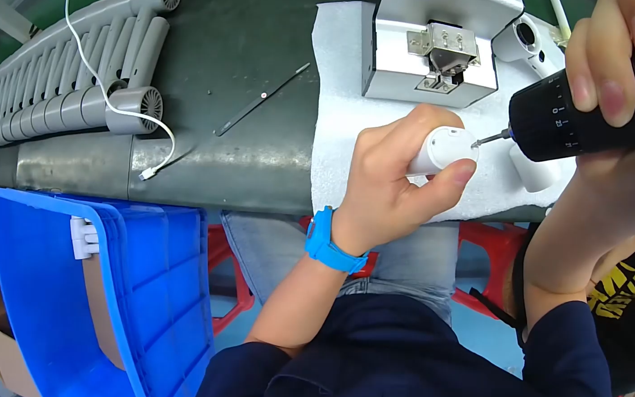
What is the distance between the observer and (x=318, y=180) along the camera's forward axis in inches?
11.38

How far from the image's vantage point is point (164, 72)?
0.30 metres

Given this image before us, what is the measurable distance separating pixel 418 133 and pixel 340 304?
0.34 metres

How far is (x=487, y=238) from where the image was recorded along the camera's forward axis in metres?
0.91

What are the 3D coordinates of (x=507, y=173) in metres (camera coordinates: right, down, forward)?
(0.234, -0.030, 0.285)

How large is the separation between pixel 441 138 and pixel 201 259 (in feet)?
1.88

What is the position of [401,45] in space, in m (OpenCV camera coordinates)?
(0.072, -0.134, 0.209)

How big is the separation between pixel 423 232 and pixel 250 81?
0.38m

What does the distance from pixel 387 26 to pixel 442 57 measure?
5.6cm

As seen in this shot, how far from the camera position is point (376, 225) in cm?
17.6

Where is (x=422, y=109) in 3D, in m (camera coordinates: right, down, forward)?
(0.055, -0.047, 0.134)

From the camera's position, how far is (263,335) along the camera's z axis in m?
0.29

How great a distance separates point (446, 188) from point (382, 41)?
153 millimetres

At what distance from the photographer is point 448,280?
469mm

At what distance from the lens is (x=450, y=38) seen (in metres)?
0.18

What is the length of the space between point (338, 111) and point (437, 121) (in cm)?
16.5

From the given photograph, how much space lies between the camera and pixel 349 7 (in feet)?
0.92

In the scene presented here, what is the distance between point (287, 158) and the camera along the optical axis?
11.70 inches
